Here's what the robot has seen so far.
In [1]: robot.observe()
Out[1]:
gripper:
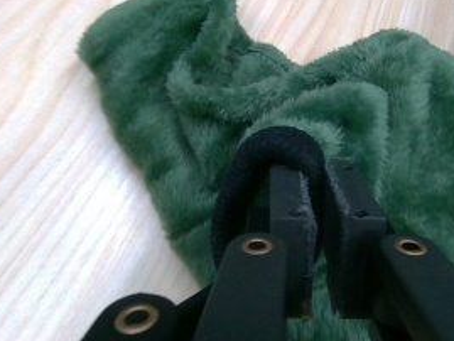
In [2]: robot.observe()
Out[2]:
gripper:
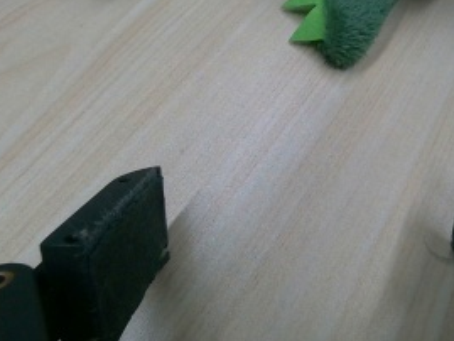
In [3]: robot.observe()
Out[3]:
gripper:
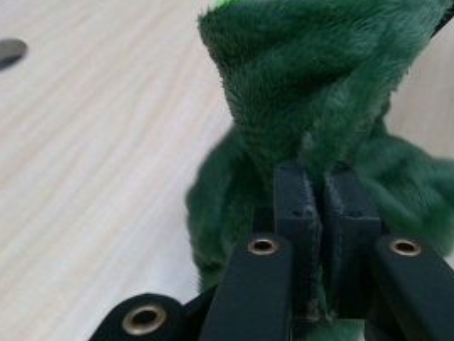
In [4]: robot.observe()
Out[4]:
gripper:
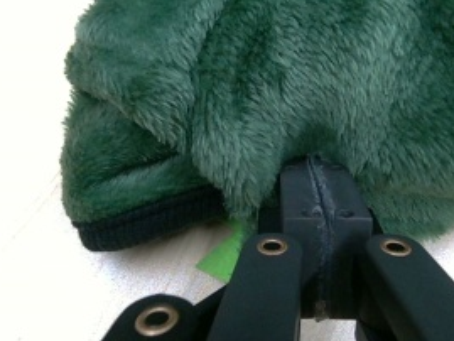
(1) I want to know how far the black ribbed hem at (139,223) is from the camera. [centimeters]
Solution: 11.1 cm
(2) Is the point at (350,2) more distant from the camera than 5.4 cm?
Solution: yes
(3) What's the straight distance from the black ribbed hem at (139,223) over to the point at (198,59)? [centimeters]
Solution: 5.0 cm
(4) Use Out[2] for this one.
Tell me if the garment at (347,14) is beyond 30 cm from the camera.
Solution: no
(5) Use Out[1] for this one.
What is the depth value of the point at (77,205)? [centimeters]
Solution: 15.4 cm
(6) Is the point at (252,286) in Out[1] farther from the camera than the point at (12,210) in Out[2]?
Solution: no
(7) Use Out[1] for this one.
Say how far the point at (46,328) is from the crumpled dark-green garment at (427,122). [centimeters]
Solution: 15.4 cm
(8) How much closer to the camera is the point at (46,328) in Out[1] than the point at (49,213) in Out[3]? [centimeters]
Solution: 10.2 cm
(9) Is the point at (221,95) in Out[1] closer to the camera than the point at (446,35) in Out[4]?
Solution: no
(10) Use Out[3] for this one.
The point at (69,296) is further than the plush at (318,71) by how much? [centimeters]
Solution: 11.1 cm
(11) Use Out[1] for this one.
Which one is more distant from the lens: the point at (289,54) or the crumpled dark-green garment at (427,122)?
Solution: the point at (289,54)
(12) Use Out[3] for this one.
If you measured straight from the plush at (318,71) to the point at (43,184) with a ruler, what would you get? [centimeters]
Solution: 21.4 cm
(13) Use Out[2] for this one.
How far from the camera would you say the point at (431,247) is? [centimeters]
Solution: 9.6 cm
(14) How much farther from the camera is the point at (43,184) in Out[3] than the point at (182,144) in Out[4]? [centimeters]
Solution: 15.4 cm
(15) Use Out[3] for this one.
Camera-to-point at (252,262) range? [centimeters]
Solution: 6.6 cm
